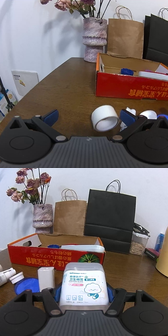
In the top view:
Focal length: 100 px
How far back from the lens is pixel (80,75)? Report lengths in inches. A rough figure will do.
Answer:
about 14 inches
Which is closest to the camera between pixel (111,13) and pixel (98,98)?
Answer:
pixel (98,98)
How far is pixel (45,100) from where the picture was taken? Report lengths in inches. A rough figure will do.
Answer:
about 9 inches
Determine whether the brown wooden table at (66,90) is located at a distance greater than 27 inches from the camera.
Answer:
no
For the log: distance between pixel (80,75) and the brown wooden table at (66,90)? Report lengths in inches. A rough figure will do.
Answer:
about 4 inches
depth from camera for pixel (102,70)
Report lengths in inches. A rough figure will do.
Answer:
about 13 inches
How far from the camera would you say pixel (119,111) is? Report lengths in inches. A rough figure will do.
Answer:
about 8 inches
